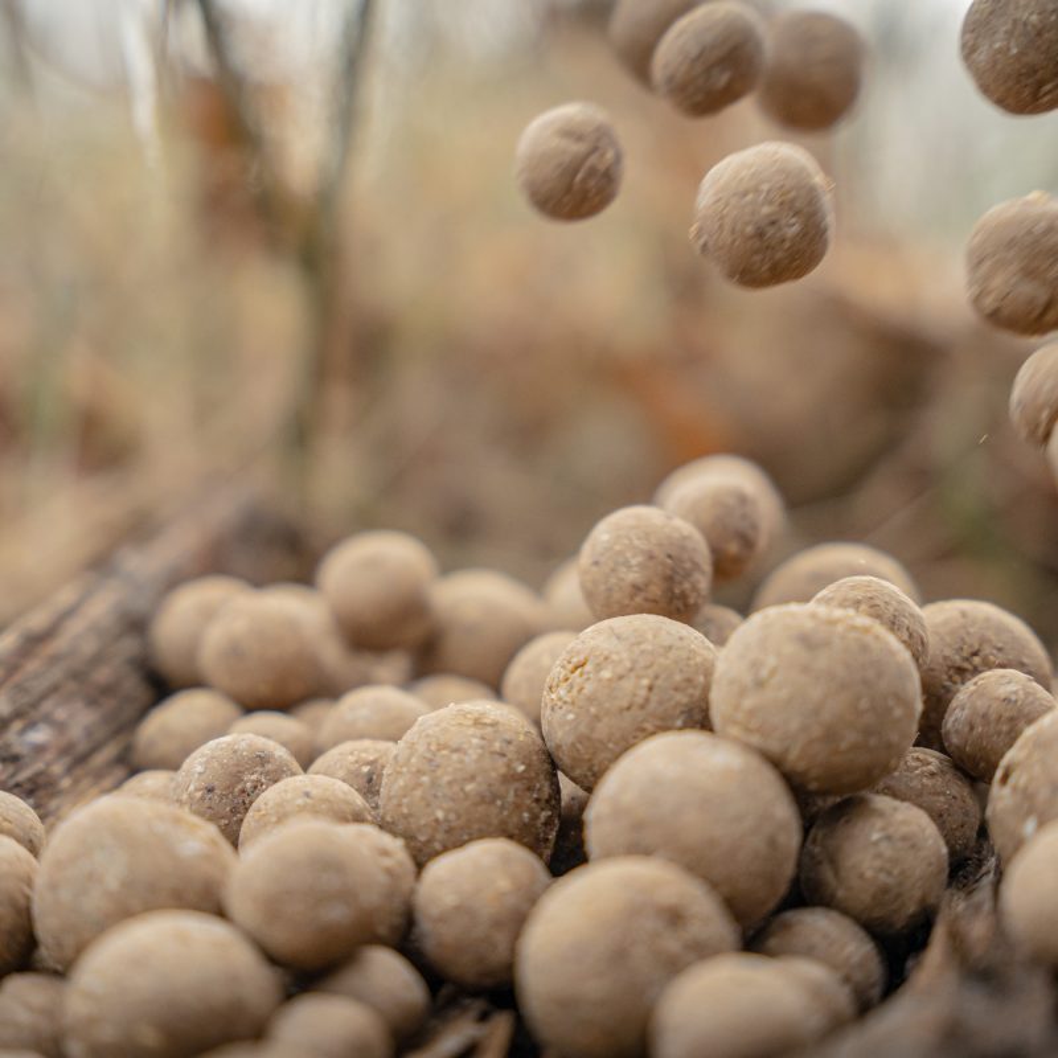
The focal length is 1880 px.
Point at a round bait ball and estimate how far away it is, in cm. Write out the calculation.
Position in the image: (701, 816)
Edge pixels: (606, 774), (796, 858)
Size in the image = √((796 - 606)² + (858 - 774)²) = 208 px
Physical size ≈ 2.0 cm
Depth = focal length · physical size / size in the image = 1880 · 2.0 / 208 = 18.1 cm
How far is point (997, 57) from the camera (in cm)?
19.8
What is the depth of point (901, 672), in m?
0.182
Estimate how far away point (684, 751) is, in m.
0.178
